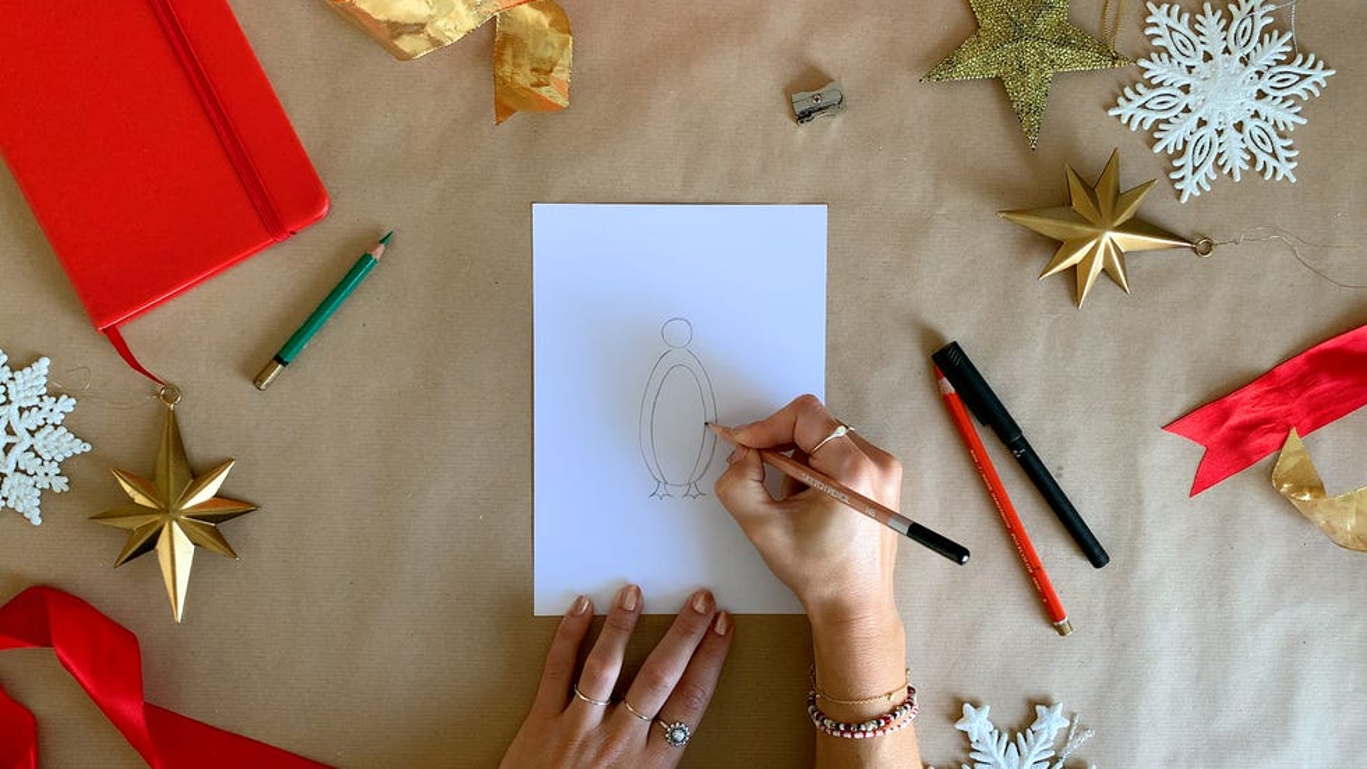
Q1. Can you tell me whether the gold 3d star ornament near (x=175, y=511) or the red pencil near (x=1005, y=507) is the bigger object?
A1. red pencil

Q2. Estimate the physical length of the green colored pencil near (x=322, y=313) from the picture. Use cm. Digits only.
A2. 10.7

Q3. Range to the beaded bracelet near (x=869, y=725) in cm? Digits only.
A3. 56.0

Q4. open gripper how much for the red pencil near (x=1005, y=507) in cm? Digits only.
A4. 0.7

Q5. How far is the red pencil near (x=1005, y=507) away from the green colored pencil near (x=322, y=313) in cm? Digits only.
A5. 36.6

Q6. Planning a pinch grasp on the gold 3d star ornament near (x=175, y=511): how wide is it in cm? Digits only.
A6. 8.3

